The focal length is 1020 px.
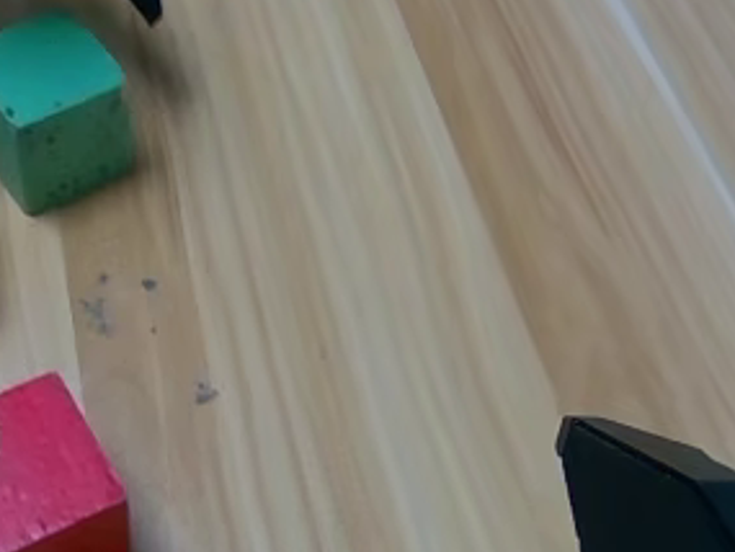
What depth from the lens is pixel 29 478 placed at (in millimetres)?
226

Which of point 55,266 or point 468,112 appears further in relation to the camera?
point 468,112

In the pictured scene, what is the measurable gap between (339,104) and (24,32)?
0.372 feet

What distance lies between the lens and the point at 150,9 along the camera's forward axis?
33.4cm

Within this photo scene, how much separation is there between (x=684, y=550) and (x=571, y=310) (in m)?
0.23

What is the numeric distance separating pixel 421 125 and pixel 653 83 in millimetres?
93

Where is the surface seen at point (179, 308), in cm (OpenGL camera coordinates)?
(-5.8, -1.0, -30.9)

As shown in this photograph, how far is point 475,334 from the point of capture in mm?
322

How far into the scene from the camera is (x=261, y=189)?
345mm

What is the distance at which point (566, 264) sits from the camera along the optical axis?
0.35 meters

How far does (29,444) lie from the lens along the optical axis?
0.23m

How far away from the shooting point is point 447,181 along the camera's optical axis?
0.36 metres

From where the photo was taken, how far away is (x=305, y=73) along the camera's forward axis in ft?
1.25

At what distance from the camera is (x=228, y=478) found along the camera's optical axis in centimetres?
27.5

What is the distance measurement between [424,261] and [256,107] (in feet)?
0.28

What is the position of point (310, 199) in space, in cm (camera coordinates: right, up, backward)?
(-2.0, 2.5, -34.5)

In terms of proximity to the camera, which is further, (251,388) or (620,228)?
(620,228)

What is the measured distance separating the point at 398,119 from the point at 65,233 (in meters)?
0.13

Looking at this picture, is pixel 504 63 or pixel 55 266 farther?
pixel 504 63

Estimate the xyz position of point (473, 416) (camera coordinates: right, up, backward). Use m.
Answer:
(0.030, -0.041, -0.302)

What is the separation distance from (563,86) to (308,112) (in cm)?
9.7
